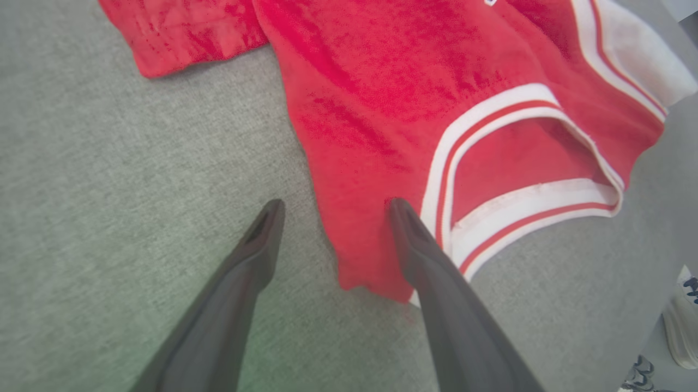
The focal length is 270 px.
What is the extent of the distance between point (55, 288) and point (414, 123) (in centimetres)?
15.3

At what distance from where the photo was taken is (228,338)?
0.06 metres

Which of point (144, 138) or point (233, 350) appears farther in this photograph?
point (144, 138)

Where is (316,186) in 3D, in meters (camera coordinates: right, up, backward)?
(-0.013, 0.001, -0.113)

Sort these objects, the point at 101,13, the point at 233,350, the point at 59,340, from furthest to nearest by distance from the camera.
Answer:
the point at 101,13
the point at 59,340
the point at 233,350

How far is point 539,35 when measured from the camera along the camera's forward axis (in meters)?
0.16

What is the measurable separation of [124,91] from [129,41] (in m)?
0.02

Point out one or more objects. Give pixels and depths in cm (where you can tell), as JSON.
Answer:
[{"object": "white shoe", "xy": [682, 321]}, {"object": "garment", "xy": [382, 82], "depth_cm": 12.3}]

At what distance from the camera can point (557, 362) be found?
0.432 feet

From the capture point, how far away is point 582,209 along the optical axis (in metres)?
0.15

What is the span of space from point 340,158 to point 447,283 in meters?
0.07

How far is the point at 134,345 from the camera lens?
8.8cm

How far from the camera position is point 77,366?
0.08 meters

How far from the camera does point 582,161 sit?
0.485 feet

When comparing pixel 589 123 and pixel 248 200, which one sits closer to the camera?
pixel 248 200

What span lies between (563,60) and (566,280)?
0.460ft

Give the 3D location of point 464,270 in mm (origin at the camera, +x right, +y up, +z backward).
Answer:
(54, -38, -121)

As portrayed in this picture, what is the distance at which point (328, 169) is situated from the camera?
114mm
